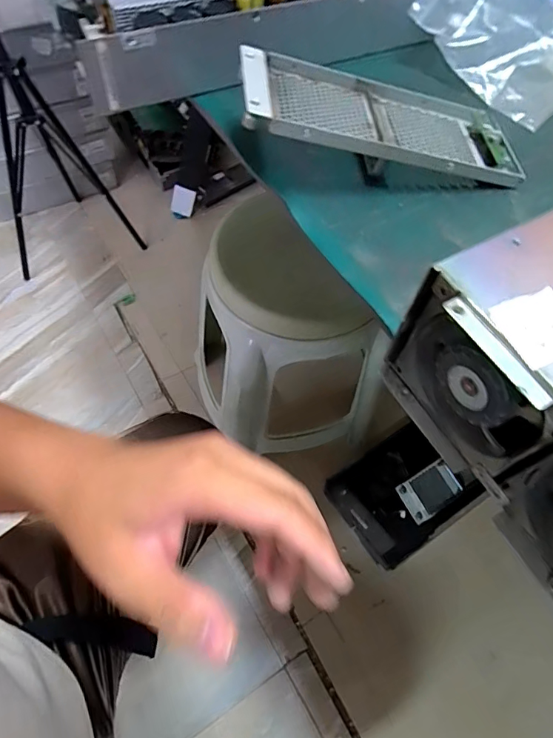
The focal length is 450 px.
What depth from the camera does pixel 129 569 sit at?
7.58 inches

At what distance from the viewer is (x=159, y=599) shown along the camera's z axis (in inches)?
7.22

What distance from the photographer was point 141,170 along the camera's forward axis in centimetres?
144.2

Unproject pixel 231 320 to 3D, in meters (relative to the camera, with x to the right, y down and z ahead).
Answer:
(-0.067, -0.072, 0.670)

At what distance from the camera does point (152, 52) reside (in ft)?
1.158

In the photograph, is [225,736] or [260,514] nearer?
[260,514]

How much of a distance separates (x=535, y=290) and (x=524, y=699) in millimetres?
929

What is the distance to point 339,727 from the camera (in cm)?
77.0

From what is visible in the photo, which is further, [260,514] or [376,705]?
[376,705]

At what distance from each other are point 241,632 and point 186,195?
1.110 m

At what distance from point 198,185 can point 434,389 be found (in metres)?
1.298

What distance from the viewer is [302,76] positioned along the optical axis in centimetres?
34.9

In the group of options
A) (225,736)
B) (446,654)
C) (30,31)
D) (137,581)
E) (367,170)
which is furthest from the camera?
(30,31)

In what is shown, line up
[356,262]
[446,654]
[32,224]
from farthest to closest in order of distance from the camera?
[32,224], [446,654], [356,262]

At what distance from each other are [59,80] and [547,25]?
1.122 m

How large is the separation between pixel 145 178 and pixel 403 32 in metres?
1.163

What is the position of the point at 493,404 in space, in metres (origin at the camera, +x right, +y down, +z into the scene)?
(0.100, 0.017, 0.207)

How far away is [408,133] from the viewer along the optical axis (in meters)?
0.361

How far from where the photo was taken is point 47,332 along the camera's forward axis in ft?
3.723

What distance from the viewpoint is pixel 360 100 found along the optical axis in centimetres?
35.7

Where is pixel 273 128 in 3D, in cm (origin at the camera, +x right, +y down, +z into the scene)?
(-0.2, -16.0, 30.0)

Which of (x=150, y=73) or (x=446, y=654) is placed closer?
(x=150, y=73)

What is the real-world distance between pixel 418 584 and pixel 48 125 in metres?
1.243
